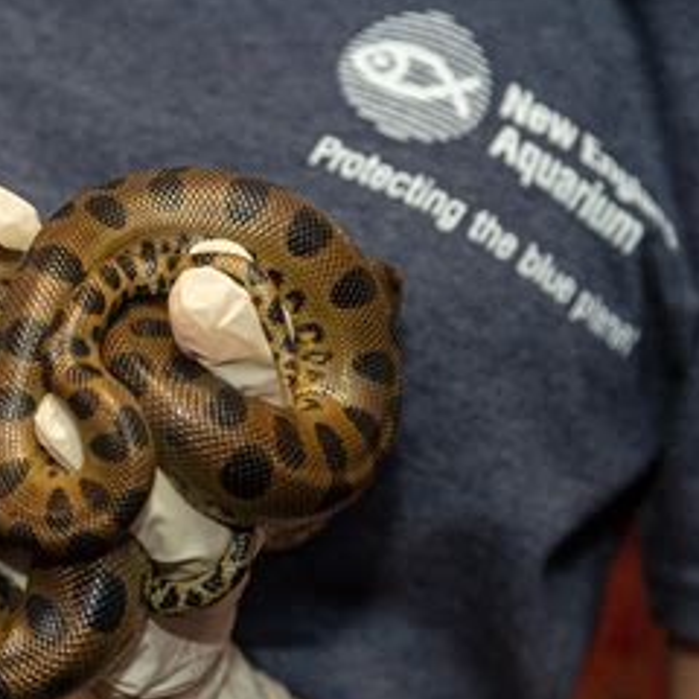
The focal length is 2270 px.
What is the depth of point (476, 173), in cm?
60.9
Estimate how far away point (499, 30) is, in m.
0.62
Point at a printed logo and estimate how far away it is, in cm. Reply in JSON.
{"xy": [417, 77], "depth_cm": 61.4}
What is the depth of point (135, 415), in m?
0.54
